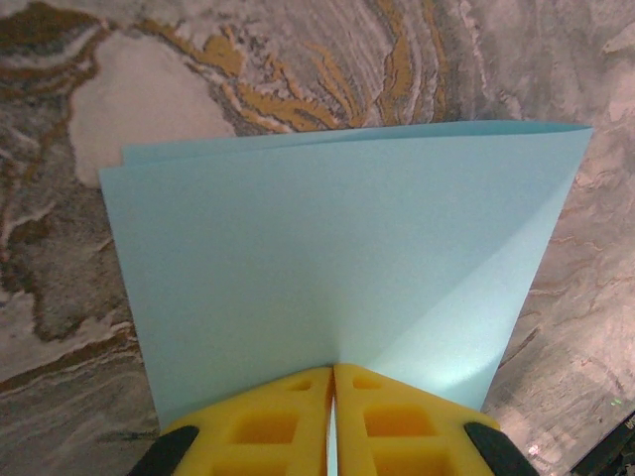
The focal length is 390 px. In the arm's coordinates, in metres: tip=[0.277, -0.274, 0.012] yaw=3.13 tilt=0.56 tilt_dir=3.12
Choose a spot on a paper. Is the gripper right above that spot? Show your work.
Paper: at (382, 250)
Spot straight below the gripper: (327, 385)
Error right in the image ≈ 0.012 m
Error up in the image ≈ 0.034 m
Image right, in the arm's axes = (cos(yaw), sin(yaw)) = (cos(3.13), sin(3.13)) = (-1.000, 0.012)
Image up, in the arm's axes = (-sin(yaw), cos(yaw)) = (-0.012, -1.000)
Move = error right · image right + error up · image up = 0.012 · (-1.000, 0.012) + 0.034 · (-0.012, -1.000) = (-0.012, -0.034) m
Target = tip + move = (0.277, -0.274) + (-0.012, -0.034) = (0.265, -0.308) m
Length of the move = √((-0.012)² + (-0.034)²) = 0.036 m
Lined up (within 0.02 m)? 0.036 ≥ 0.02, so no
